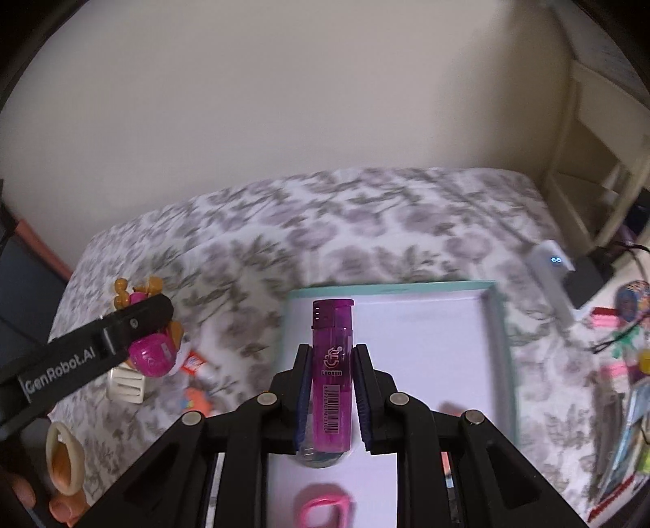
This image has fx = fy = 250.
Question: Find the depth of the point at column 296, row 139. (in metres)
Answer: 0.382

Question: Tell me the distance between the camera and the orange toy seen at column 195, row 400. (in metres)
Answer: 0.233

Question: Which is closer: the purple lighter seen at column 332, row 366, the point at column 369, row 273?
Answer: purple lighter seen at column 332, row 366

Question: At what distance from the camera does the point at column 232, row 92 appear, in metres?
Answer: 0.305

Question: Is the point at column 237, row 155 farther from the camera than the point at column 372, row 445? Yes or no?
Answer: yes

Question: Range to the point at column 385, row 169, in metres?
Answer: 0.395

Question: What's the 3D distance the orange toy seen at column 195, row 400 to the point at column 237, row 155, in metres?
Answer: 0.419

